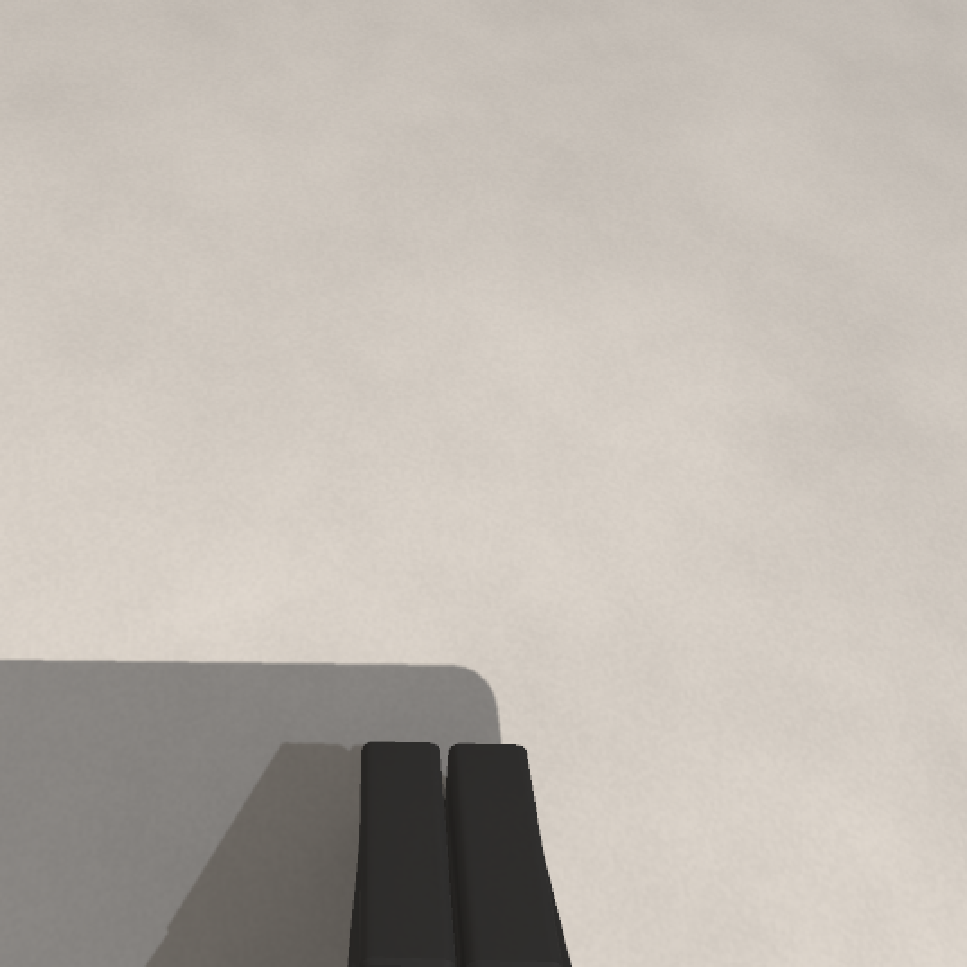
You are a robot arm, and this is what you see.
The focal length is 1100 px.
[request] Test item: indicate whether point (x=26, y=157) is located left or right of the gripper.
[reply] It's left for point (x=26, y=157).
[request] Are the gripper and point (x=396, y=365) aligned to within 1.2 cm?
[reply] no
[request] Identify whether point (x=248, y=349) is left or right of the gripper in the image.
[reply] Easy: left.
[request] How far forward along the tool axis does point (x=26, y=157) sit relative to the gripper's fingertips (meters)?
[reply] 0.087 m along the approach axis.
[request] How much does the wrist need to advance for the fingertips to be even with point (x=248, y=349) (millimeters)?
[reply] Roughly 59 mm ahead of the tips.
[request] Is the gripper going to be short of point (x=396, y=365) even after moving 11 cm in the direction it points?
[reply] no
